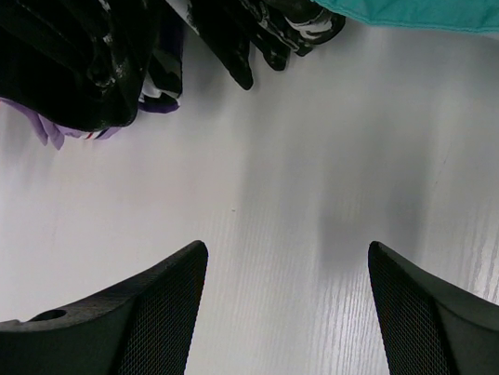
To bring the teal fabric at (476, 6) to the lilac cloth at (46, 129), is the motion to the right or to the left in the image? Format: JSON
Answer: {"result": "left"}
Suppose the teal fabric at (476, 6) doesn't move. Would the lilac cloth at (46, 129) have to travel farther from the camera or closer to the camera to reach it? Format: JSON
Answer: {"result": "closer"}
